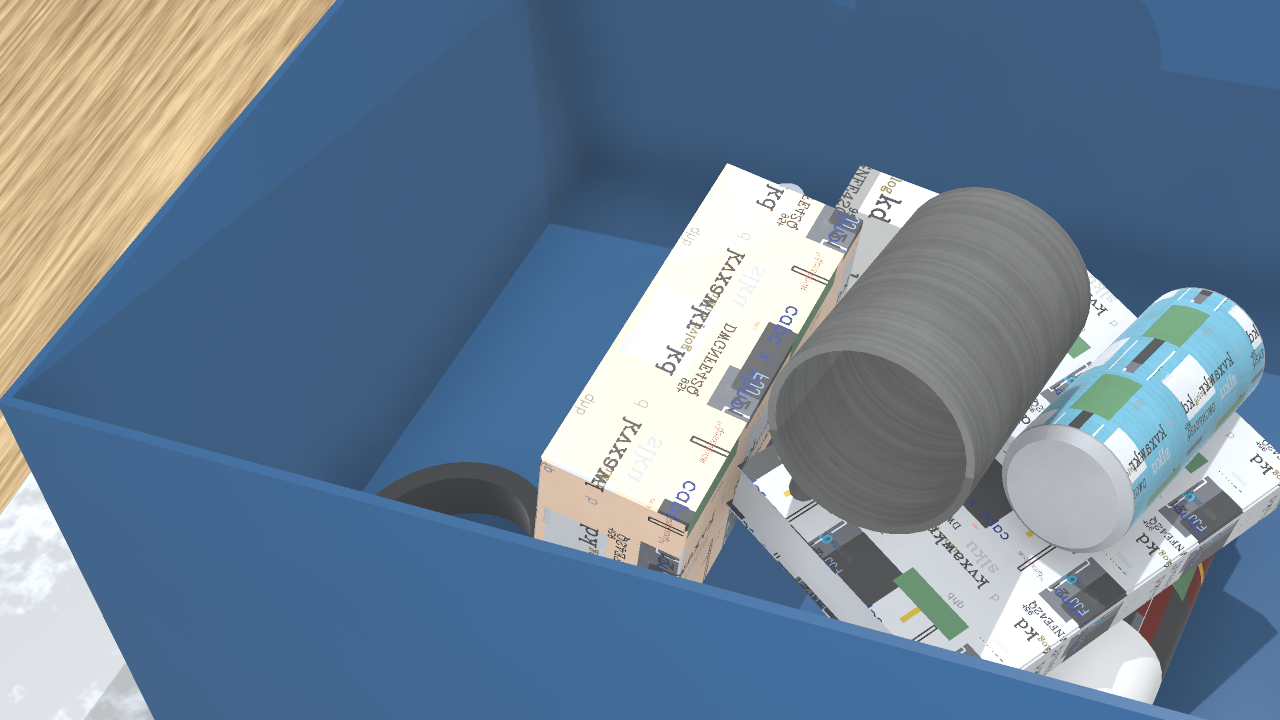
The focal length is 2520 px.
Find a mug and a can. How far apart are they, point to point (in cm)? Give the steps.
Mug: pixel (953, 325), depth ≈ 85.6 cm
Can: pixel (1133, 420), depth ≈ 92.6 cm
Difference in the image plane ≈ 8.2 cm
Depth difference = 92.6 - 85.6 = 7.0 cm
Straight-line distance = sqrt(difference in the image plane^2 + depth difference^2) = sqrt(8.2^2 + 7.0^2) = 10.8 cm
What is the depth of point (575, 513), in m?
0.937
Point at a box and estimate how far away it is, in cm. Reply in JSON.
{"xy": [694, 379], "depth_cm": 94.7}
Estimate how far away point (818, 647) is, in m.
0.797
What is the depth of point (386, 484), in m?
1.168
